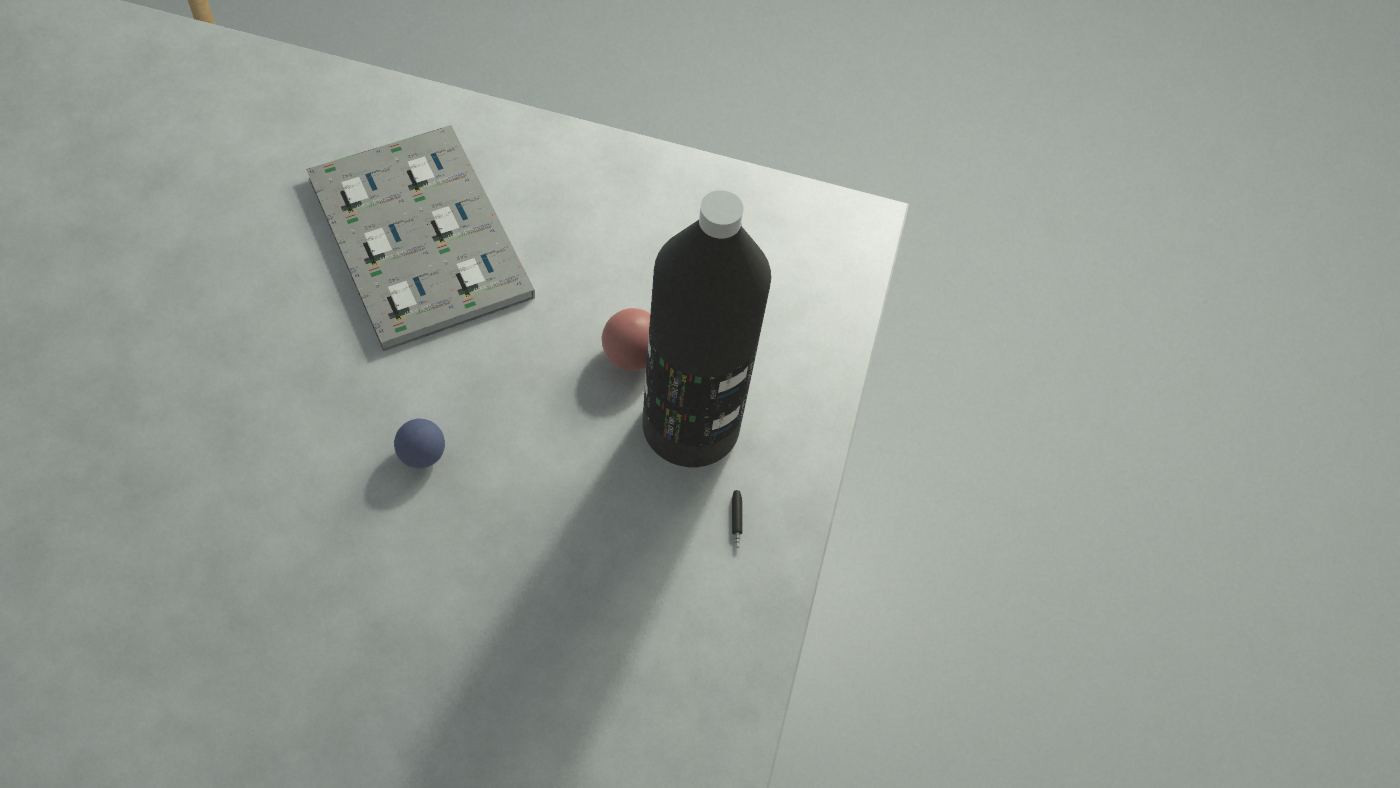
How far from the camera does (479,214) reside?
1.265m

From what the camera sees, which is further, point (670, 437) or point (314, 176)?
point (314, 176)

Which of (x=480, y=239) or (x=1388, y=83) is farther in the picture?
(x=1388, y=83)

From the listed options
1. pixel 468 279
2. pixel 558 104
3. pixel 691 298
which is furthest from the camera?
pixel 558 104

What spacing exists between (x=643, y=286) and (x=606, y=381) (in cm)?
11.1

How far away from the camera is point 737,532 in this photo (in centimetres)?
112.7

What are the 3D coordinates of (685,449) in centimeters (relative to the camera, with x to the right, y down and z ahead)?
(-1.2, 4.8, 113.5)

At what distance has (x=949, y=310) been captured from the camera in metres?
2.154

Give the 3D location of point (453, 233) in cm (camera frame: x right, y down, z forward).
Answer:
(-23.4, -15.2, 125.2)

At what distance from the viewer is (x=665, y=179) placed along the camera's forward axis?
4.340ft

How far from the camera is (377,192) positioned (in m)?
1.269

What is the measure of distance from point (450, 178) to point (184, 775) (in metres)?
0.593

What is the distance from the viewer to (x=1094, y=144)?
7.742 ft

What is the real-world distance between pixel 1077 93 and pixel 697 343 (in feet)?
5.482

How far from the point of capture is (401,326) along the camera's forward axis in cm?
119.6

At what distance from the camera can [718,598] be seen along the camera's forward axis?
3.617ft

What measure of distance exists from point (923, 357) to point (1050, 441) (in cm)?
23.6
